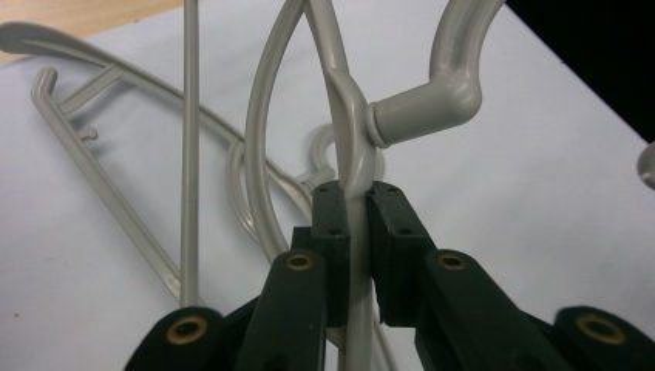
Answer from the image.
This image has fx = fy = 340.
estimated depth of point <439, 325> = 6.4 centimeters
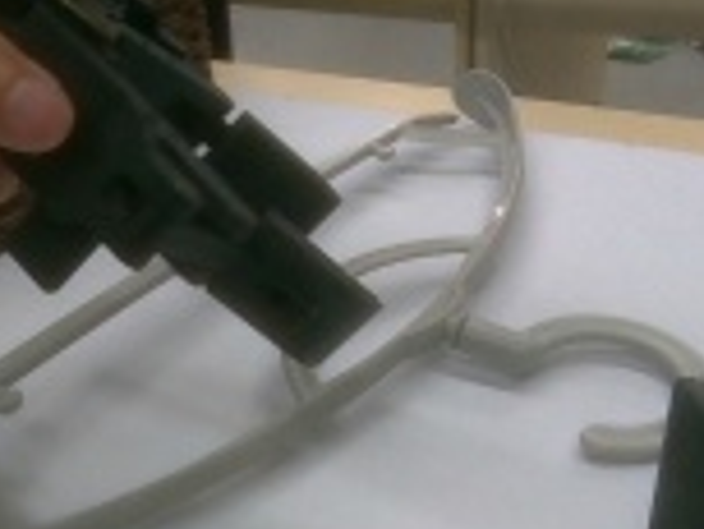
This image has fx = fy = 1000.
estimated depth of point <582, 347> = 34.3 centimeters
